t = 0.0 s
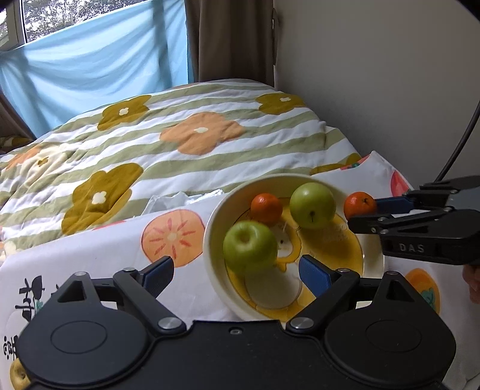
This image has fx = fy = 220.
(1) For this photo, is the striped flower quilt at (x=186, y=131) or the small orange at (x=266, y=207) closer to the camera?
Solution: the small orange
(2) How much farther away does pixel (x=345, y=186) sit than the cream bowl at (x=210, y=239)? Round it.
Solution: 10 cm
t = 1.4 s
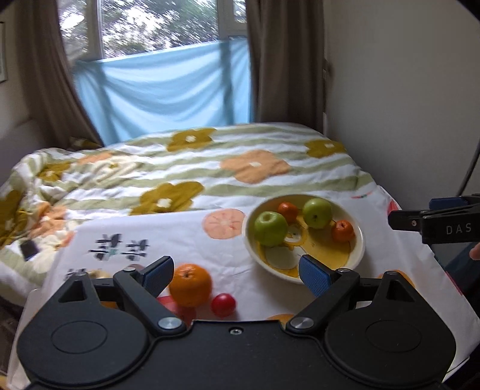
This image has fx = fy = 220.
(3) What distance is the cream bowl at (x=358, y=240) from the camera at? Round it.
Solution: 32 cm
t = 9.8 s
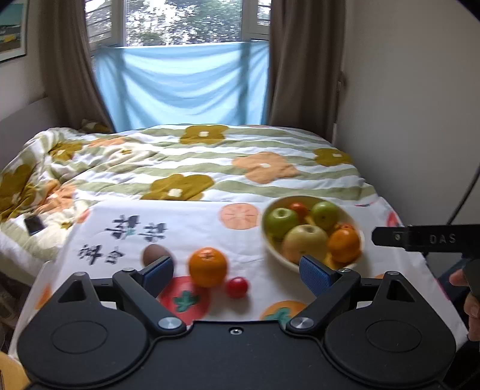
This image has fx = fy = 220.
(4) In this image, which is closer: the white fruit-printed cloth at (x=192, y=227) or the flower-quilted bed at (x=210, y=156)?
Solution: the white fruit-printed cloth
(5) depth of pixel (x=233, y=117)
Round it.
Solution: 160 cm
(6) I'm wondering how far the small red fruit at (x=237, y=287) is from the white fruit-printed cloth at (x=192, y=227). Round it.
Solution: 16 cm
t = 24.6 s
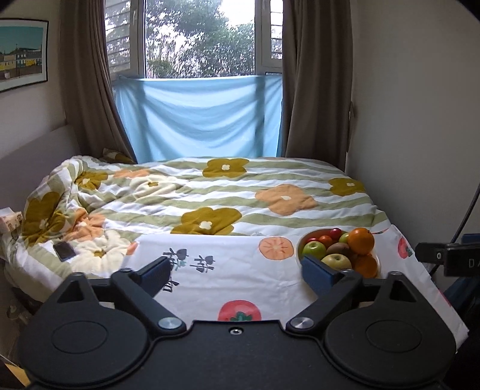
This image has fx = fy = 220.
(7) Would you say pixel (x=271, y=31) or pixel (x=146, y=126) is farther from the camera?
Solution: pixel (x=146, y=126)
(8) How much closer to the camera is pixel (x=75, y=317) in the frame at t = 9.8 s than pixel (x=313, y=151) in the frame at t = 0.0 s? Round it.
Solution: 60 cm
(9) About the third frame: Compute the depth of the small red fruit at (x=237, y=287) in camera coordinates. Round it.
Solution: 29 cm
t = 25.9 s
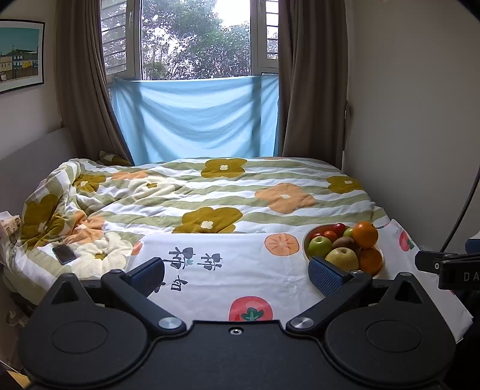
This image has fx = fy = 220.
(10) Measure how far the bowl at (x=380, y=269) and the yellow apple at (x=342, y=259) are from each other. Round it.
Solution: 10 cm
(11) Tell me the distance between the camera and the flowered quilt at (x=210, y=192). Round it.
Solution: 112 cm
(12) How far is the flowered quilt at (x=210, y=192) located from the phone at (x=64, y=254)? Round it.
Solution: 76 cm
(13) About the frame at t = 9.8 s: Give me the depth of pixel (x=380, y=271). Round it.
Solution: 33 cm
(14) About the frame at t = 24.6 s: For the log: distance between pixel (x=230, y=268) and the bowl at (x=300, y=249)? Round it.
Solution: 15 cm
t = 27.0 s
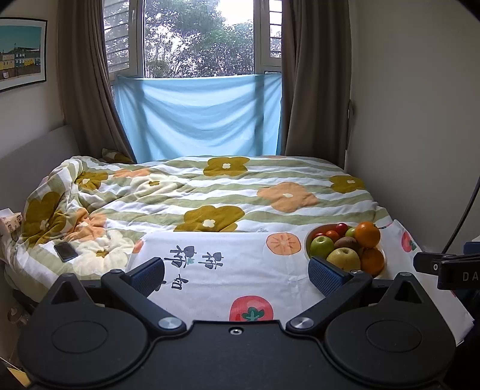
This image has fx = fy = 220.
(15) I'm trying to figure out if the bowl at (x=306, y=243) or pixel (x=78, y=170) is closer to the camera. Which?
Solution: the bowl at (x=306, y=243)
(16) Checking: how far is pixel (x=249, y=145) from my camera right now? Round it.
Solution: 173 cm
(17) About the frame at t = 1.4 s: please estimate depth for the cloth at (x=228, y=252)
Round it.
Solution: 36 cm
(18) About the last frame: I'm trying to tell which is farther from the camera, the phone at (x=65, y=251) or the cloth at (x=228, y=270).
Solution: the phone
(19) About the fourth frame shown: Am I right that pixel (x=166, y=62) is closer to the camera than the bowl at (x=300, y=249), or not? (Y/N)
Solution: N
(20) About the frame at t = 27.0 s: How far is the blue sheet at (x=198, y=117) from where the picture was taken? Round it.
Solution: 159 cm
